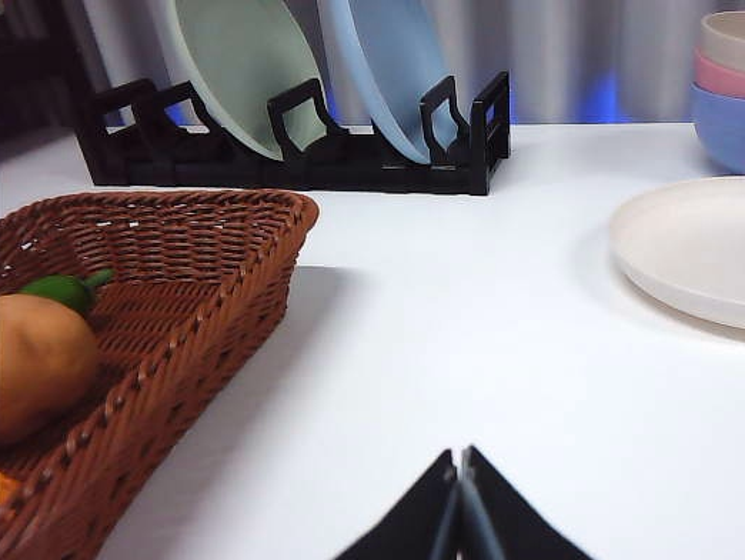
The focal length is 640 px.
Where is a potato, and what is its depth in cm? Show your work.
Pixel: (37, 366)
Opposite edges: (46, 299), (46, 423)
Size in the image = 423 - 299 = 124 px
Physical size: about 5.4 cm
Depth = focal length * physical size / size in the image = 640 * 5.4 / 124 = 27.9 cm
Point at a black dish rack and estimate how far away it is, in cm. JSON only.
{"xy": [293, 143], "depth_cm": 59.0}
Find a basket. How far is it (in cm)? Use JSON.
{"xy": [179, 285], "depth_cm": 41.3}
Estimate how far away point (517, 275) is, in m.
0.431
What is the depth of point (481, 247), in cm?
47.3
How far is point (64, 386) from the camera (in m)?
0.280
